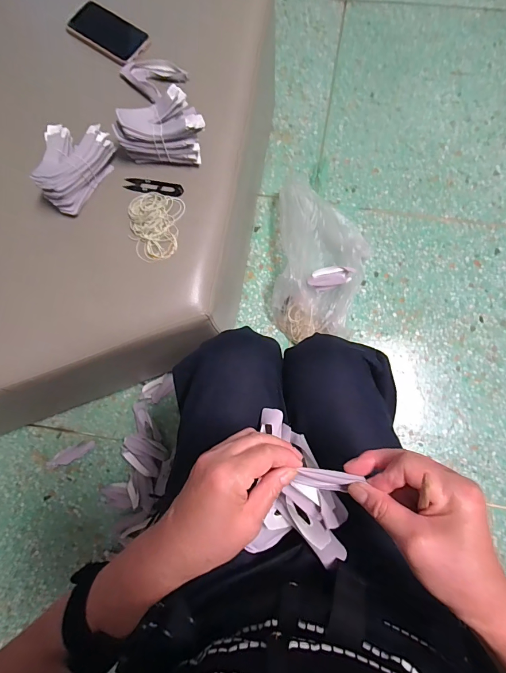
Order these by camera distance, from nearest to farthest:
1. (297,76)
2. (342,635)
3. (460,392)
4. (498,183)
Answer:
(342,635), (460,392), (498,183), (297,76)

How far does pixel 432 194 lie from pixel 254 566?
3.321 feet

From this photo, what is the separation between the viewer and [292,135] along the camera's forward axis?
1.044m

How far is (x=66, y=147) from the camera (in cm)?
57.3

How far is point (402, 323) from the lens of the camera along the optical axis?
91.1cm

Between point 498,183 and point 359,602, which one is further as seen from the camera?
point 498,183

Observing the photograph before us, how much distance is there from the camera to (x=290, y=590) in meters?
0.347

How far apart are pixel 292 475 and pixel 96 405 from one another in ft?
2.436

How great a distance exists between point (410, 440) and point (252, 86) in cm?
84.4

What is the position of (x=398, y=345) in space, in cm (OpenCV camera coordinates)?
(37.2, 2.2, 90.7)

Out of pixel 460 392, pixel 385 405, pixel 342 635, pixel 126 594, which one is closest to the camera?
pixel 126 594

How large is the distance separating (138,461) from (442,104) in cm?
128.7

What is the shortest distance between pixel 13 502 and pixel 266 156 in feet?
3.670

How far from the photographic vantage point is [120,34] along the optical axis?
67.9 cm

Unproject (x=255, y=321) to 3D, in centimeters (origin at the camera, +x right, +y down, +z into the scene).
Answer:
(0.7, -3.9, 93.8)

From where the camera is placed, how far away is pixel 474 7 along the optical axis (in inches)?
43.39

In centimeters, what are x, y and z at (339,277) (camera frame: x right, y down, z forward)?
(21.1, -14.3, 87.1)

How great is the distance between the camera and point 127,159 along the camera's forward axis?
2.042 ft

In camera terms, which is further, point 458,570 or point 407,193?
point 407,193

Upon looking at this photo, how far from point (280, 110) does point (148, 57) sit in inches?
20.46

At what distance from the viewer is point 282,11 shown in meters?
1.143

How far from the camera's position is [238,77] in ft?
2.226

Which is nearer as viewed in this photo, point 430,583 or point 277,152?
point 430,583
